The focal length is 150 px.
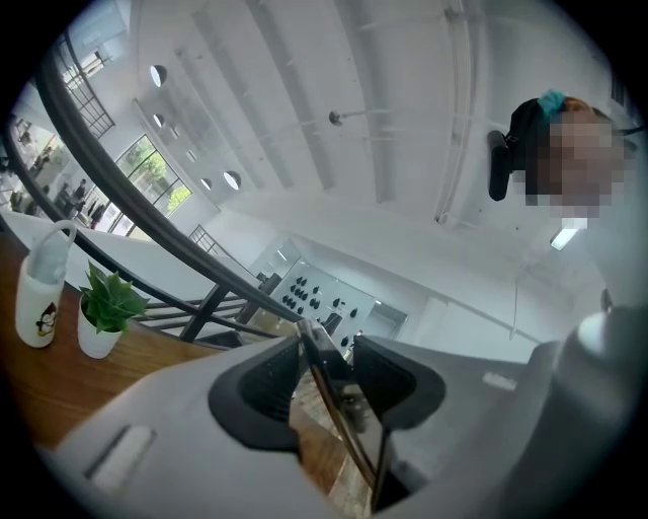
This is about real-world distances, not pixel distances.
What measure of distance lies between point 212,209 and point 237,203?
131.5 centimetres

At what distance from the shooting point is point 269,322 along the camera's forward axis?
346.6 centimetres

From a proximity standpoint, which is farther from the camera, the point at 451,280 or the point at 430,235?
the point at 430,235

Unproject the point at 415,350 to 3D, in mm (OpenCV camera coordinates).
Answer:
(44, 44, 63)

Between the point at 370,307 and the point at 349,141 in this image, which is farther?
the point at 370,307

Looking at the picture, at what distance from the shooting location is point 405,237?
2.28 metres

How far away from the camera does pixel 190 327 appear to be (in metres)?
0.50

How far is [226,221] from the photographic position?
452.7 cm

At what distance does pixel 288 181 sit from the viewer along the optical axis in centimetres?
397.9

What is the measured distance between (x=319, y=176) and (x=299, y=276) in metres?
2.84

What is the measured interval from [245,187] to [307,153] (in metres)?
2.96

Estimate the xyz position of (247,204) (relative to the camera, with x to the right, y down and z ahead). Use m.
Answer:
(-2.469, -1.826, 4.386)

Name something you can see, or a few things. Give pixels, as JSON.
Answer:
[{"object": "clip", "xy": [342, 420]}]

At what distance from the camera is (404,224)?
2.44 meters

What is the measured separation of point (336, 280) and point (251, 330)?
3.52 m

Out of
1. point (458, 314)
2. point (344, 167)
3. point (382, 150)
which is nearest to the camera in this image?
point (458, 314)

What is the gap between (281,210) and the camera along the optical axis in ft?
12.01

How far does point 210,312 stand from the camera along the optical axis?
0.56m
